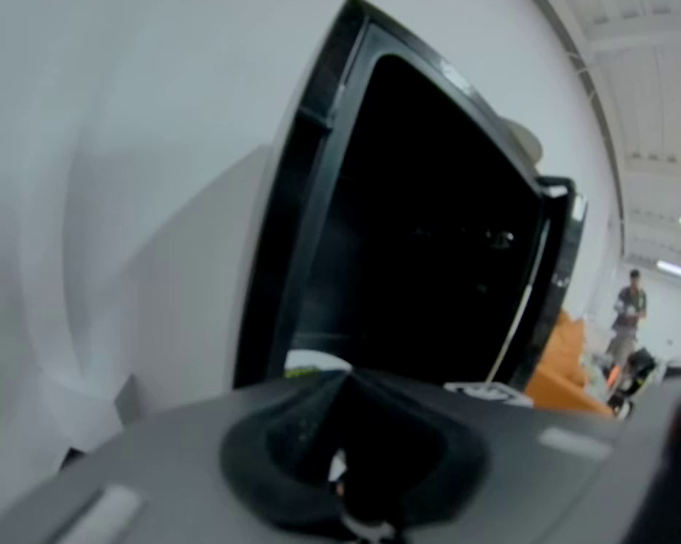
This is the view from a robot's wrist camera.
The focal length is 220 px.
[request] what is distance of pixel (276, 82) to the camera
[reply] 37.0 cm.
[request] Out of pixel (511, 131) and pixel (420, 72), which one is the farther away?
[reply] Pixel (511, 131).
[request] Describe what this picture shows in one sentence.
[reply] A wide-angle view from a gripper shows a large black, box-like object with a dark interior against a white wall, with a person and assorted items in the background at right.
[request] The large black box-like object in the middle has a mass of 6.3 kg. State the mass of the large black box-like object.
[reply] 6.3 kg
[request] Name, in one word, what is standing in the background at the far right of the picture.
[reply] Person
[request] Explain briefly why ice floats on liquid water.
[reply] Ice floats because it is less dense than liquid water.
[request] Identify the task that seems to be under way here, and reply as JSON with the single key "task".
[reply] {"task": "moving a gripper near the opening of a dark box-like container"}
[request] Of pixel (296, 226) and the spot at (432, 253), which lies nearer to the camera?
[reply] Pixel (296, 226).
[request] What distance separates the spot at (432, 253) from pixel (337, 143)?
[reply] 35.1 cm.
